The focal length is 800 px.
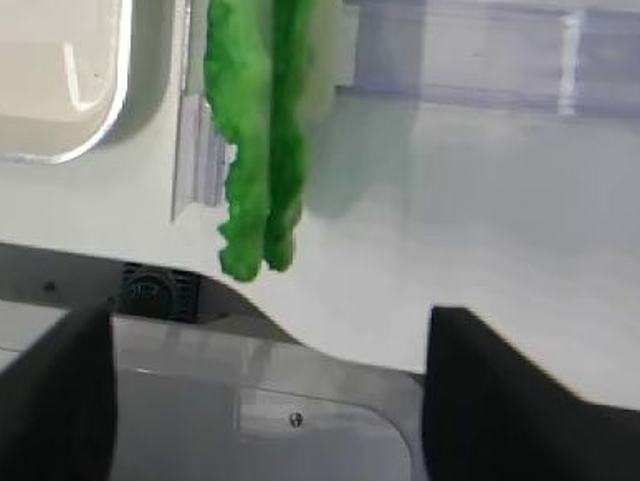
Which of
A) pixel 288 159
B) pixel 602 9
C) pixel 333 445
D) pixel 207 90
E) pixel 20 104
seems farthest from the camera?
pixel 333 445

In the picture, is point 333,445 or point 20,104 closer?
point 20,104

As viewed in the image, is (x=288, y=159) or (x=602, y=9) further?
(x=602, y=9)

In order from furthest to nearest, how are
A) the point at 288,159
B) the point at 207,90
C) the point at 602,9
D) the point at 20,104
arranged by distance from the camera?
1. the point at 20,104
2. the point at 602,9
3. the point at 288,159
4. the point at 207,90

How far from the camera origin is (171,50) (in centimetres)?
27.8

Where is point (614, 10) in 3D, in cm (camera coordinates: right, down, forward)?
(9.3, -7.3, 25.9)

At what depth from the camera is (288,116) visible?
17.3cm

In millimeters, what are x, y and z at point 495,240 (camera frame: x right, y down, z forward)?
(60, 0, 283)

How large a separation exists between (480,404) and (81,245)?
0.750ft

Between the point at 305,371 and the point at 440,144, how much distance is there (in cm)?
30.6

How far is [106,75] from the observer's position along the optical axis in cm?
27.8

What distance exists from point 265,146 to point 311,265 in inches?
5.49

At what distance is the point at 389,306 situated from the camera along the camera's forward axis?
0.293 meters

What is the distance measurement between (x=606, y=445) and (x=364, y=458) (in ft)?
1.616

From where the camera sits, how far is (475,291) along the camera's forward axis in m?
0.288

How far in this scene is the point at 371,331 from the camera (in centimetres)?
29.6

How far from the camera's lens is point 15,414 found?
86 millimetres

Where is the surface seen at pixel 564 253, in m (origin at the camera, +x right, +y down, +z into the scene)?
(0.083, 0.004, 0.281)

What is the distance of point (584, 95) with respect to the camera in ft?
0.874

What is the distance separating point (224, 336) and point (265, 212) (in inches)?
15.88

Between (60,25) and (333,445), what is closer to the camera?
(60,25)

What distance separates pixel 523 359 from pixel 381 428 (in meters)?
0.464

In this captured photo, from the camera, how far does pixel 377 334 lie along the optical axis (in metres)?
0.296
